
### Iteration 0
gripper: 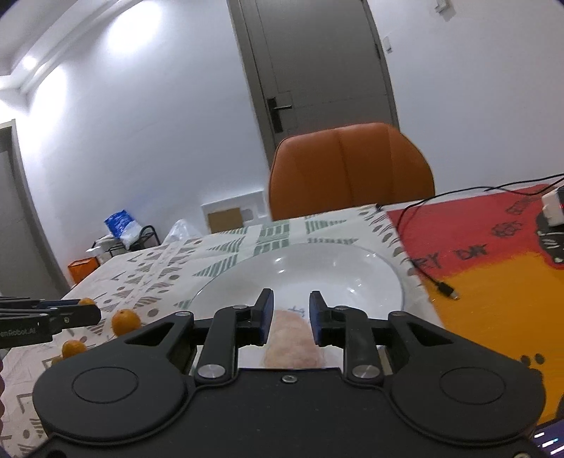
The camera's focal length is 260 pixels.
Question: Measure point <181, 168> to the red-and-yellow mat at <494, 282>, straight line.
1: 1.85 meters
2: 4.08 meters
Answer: 1

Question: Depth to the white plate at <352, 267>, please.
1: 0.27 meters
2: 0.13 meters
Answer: 1


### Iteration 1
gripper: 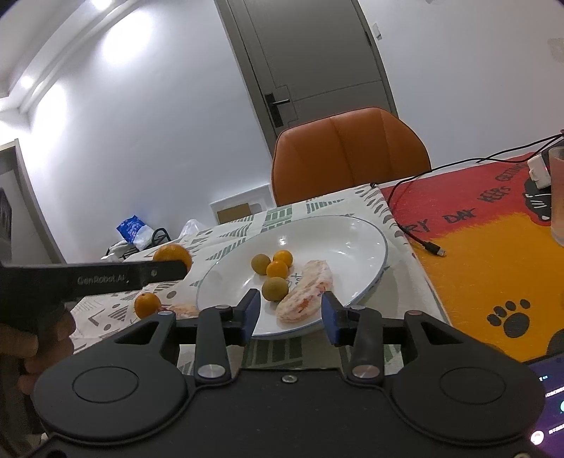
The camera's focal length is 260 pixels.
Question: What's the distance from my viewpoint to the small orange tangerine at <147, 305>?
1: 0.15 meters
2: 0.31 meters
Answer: 2


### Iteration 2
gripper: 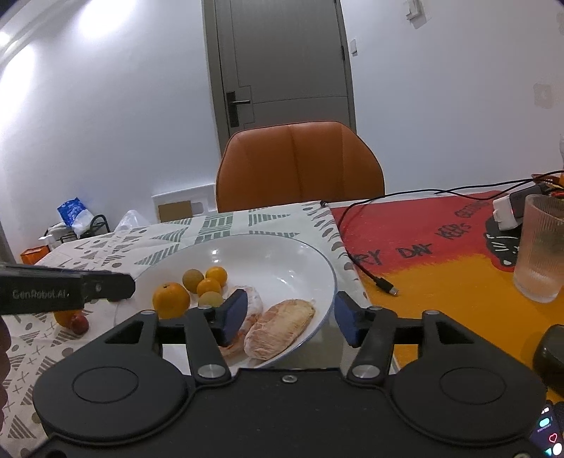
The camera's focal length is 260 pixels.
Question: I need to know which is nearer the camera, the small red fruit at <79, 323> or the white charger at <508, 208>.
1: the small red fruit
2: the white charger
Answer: 1

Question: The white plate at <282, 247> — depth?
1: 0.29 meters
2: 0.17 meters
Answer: 1

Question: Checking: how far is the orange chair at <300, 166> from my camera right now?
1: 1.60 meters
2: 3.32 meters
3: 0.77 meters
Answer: 3

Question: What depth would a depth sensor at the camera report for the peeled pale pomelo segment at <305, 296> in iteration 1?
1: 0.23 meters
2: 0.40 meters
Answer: 1

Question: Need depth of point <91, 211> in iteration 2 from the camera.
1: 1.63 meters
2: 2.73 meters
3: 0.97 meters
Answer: 1

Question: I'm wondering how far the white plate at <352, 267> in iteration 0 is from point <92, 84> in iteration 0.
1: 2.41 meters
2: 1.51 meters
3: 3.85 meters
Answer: 1

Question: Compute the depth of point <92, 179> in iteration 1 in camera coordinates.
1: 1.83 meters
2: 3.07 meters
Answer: 1

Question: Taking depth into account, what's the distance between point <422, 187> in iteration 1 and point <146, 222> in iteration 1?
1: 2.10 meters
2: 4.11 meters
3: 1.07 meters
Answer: 1

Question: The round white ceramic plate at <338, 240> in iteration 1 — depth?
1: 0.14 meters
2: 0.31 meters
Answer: 2

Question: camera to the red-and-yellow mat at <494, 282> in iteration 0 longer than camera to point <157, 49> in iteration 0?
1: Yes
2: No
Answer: 2

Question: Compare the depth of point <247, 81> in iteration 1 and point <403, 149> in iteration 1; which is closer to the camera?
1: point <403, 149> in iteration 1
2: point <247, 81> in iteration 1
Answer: 1

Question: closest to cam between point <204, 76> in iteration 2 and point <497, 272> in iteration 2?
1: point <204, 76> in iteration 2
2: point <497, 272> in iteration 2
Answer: 2

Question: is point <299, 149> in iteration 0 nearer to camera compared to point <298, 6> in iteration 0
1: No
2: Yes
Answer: 2

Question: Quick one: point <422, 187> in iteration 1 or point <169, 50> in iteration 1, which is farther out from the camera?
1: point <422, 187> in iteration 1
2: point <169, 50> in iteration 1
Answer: 2

